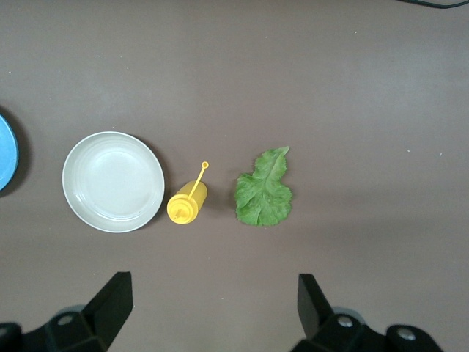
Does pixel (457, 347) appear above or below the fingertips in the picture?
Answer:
below
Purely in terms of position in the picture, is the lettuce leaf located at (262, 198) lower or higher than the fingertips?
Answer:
higher
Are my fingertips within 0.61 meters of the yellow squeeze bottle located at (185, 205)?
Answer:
yep
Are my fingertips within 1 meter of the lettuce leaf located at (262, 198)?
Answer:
yep
